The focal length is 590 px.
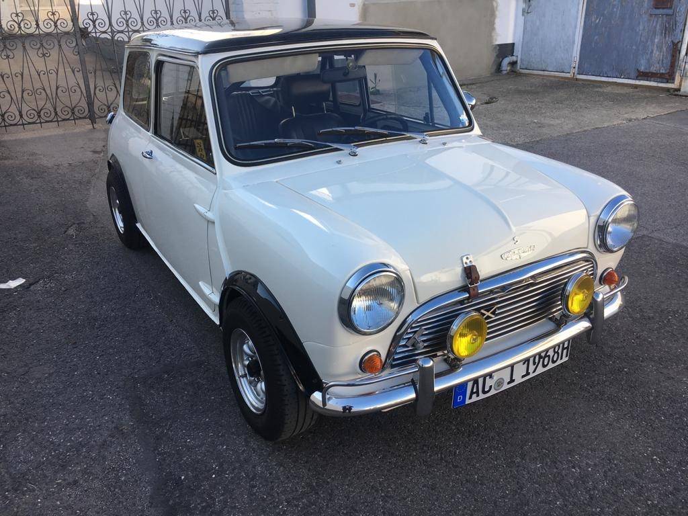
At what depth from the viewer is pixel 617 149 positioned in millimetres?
7160

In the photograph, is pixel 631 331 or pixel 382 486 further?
pixel 631 331

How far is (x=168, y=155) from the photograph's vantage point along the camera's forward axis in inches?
138

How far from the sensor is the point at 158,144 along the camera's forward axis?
371cm

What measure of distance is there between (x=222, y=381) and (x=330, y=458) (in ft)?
2.80

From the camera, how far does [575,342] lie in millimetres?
3479

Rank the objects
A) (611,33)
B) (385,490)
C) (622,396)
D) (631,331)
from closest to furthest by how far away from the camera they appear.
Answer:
(385,490) < (622,396) < (631,331) < (611,33)

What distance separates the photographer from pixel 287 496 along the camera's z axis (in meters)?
2.48

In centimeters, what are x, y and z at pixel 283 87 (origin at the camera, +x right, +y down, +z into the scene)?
(-32, -91, 317)

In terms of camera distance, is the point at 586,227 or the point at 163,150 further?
the point at 163,150

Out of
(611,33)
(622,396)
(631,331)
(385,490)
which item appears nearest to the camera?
(385,490)

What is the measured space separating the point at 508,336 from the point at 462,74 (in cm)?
1019

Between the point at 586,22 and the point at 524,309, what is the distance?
406 inches

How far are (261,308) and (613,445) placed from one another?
5.59 feet

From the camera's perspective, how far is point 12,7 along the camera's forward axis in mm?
21969

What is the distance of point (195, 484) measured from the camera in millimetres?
2549

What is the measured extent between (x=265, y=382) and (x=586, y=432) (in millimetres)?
1513

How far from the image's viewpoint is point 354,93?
3.43 metres

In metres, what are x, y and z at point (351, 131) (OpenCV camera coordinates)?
(0.04, -0.68, 3.18)

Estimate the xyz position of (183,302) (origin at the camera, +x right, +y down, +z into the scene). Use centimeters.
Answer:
(-111, 31, 410)

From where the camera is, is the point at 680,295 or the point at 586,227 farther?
the point at 680,295

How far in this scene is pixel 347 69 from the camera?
11.0 ft

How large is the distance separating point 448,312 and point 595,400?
118cm
